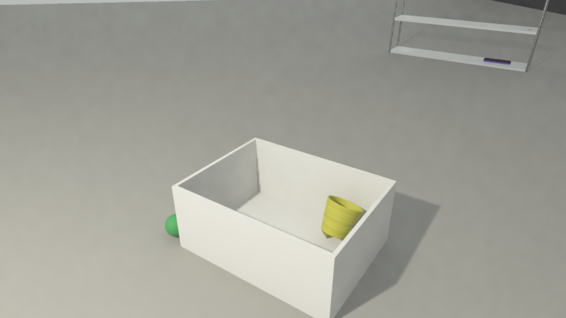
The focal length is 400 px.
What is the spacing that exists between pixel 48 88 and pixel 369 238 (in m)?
1.828

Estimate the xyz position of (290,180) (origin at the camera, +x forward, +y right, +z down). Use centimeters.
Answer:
(107.2, 2.0, 5.8)

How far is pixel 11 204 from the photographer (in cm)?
110.6

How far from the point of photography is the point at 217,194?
1008 millimetres

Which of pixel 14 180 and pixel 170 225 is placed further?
pixel 14 180

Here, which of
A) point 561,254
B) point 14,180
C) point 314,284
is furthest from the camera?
point 14,180

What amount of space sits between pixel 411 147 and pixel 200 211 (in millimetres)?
865

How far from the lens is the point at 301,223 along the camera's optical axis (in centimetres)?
103.2

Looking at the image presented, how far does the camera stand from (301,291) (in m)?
0.767

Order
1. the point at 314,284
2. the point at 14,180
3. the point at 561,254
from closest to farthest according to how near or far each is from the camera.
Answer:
the point at 314,284
the point at 561,254
the point at 14,180

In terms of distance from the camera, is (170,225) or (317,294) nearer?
(317,294)

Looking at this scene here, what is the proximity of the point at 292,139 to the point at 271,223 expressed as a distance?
0.505m

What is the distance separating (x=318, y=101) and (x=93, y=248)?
116.2 centimetres

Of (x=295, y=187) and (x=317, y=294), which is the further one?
(x=295, y=187)

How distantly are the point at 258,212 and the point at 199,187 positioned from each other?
200mm

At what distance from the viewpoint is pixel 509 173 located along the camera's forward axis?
1.261m

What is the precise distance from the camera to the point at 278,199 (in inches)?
44.32

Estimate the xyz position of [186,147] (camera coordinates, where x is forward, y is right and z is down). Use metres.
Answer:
(1.413, -0.343, -0.041)

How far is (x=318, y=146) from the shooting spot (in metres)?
1.426

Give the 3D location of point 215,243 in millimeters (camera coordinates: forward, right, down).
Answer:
(868, -148, 183)

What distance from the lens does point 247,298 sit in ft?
2.686

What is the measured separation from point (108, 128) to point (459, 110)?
1.457m

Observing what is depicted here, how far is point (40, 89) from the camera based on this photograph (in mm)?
1954
